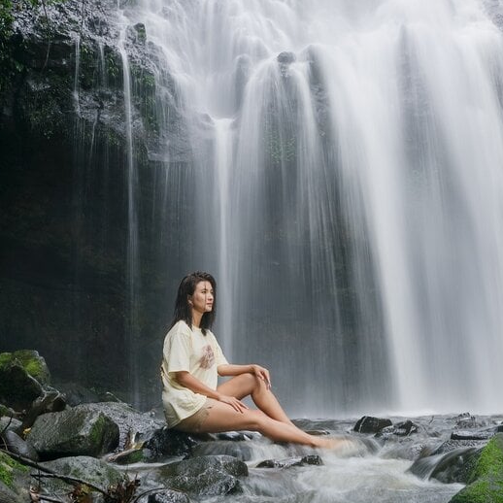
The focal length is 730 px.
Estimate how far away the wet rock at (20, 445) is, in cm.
591.8
